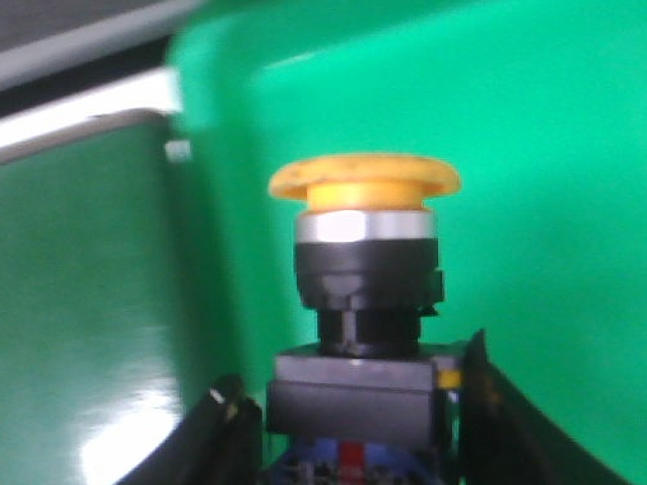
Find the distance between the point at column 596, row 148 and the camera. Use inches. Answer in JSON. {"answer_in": 10}
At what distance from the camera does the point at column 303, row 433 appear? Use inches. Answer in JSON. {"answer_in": 4}
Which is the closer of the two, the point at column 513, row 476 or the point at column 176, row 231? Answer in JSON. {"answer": "point at column 513, row 476"}
